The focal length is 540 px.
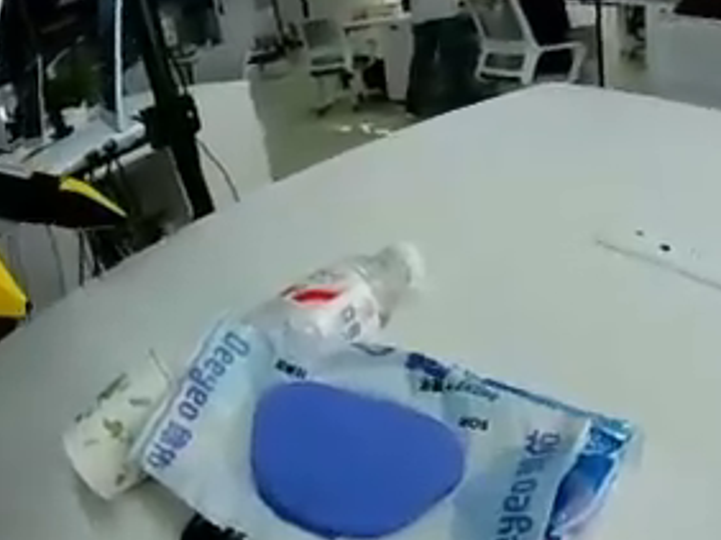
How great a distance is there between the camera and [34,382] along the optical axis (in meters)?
0.445

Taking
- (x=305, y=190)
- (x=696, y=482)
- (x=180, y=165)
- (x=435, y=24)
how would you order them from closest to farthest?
1. (x=696, y=482)
2. (x=305, y=190)
3. (x=180, y=165)
4. (x=435, y=24)

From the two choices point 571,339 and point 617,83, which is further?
point 617,83

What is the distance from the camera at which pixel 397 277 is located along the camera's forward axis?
391 mm

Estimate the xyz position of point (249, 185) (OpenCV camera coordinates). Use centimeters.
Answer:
(-46.2, -36.0, 221.2)

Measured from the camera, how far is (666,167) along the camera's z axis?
58.1cm

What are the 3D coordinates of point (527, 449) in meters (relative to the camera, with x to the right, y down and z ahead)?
(0.077, 0.081, 0.229)

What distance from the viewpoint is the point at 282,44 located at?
525.4 centimetres

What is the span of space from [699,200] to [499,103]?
52.2 centimetres

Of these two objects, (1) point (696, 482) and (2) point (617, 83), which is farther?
(2) point (617, 83)

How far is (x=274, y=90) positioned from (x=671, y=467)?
505.9 cm

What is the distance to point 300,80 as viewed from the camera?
4.796 metres

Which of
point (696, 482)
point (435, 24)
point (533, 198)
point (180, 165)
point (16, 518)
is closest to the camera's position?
point (696, 482)

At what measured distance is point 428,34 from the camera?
3564mm

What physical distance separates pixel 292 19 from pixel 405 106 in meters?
2.088

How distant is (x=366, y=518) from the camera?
0.218 metres

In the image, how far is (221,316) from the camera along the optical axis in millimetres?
464

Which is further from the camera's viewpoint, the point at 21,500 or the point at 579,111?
the point at 579,111

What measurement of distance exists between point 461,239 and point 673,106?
64.0 cm

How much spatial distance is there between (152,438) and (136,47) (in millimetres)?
639

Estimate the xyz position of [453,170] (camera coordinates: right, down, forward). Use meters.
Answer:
(0.113, -0.126, 0.659)

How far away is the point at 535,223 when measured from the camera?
0.495 meters

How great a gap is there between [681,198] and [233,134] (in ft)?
6.147
